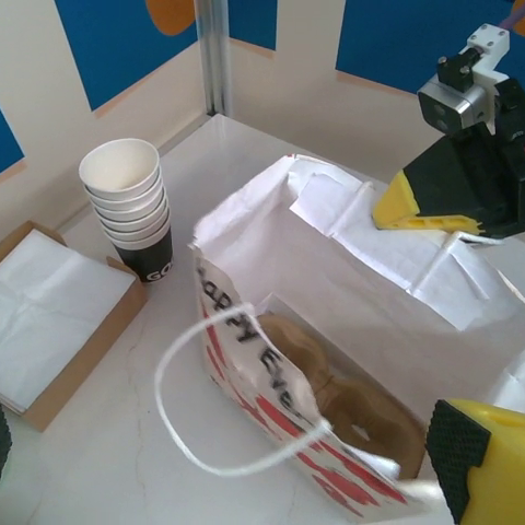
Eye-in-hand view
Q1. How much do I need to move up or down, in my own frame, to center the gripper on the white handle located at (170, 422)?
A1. down: 30 cm

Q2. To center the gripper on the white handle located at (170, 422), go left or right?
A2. left

